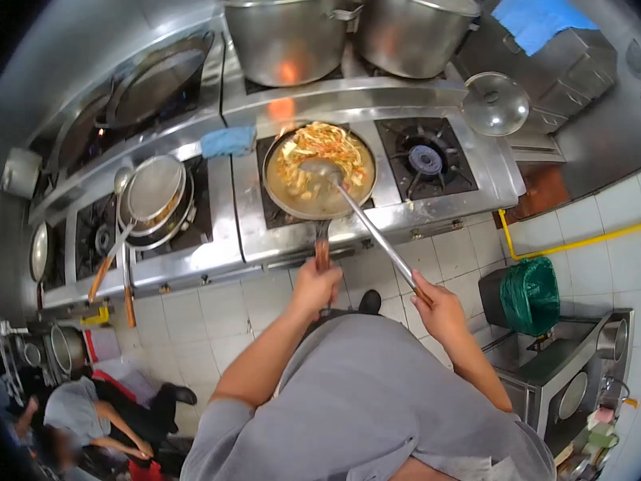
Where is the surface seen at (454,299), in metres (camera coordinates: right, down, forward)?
(0.245, 0.109, 0.397)

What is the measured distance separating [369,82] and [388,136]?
8.19 inches

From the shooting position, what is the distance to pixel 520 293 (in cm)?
98.5

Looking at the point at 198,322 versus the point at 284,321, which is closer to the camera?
the point at 284,321

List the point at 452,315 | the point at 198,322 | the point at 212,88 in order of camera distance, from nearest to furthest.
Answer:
the point at 452,315 < the point at 212,88 < the point at 198,322

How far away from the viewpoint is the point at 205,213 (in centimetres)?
68.3

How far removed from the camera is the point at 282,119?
0.78 m

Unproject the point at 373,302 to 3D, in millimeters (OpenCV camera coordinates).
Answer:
(304, 364, 1386)

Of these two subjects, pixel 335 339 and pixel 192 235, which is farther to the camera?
pixel 192 235

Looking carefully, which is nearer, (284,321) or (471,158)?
(284,321)

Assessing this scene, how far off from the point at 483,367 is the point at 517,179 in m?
0.75

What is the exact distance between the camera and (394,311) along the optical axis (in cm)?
129.0

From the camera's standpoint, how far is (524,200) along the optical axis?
3.649ft

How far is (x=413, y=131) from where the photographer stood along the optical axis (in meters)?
0.74

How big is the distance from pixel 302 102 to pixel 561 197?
1471mm

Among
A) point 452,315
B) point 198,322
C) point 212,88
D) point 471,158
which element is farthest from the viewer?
point 198,322

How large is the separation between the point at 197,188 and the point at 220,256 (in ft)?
0.77

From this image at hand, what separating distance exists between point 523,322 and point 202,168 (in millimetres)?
1682

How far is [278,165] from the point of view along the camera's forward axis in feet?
2.11

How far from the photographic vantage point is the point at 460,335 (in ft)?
1.18

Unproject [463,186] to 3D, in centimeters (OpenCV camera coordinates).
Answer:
(46.3, -18.1, 69.8)

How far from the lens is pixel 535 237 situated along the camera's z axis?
111.0 centimetres

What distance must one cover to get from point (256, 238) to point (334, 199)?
239mm
